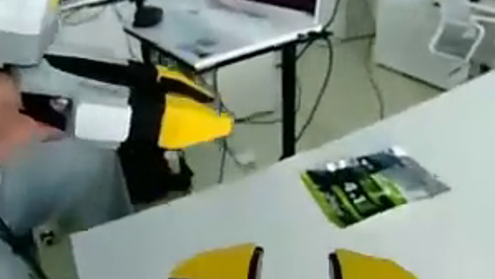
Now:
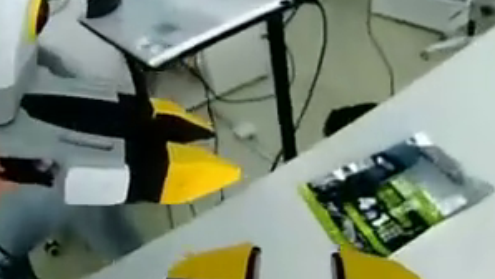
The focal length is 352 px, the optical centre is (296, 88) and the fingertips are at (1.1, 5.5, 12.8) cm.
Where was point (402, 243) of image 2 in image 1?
[372, 213]
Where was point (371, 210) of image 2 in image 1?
[353, 192]
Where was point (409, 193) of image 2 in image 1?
[384, 184]
